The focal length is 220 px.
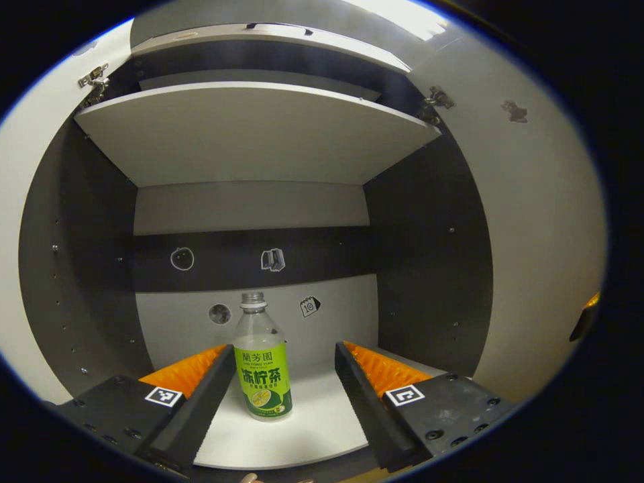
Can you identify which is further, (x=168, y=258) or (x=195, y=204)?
(x=195, y=204)

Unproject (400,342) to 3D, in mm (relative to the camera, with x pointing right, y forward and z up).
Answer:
(177, 393, -240)

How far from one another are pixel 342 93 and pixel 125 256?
1.828ft

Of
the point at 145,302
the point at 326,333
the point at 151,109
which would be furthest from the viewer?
the point at 326,333

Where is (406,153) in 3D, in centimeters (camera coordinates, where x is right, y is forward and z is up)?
(16.3, 34.9, 18.3)

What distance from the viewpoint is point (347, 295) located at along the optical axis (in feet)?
1.44

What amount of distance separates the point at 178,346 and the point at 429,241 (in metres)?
0.50

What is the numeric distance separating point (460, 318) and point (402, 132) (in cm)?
33.2

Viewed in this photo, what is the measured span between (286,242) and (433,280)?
281mm

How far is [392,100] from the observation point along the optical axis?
0.34 meters

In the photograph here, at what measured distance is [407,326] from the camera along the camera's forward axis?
37.9 cm

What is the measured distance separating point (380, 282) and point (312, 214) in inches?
8.95

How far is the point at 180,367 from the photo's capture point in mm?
88

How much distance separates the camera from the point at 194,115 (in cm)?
17.9

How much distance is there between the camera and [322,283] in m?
0.42

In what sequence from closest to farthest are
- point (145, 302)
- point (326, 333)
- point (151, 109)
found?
point (151, 109)
point (145, 302)
point (326, 333)

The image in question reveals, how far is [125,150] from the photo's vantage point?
183 millimetres

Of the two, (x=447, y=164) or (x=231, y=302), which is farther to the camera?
(x=231, y=302)

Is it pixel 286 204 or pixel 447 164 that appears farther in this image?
pixel 286 204

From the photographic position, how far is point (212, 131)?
22.0cm

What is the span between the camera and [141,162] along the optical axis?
0.754 ft

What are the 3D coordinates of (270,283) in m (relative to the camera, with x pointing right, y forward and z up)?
(-0.094, 0.378, -0.088)

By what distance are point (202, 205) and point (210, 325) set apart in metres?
0.26
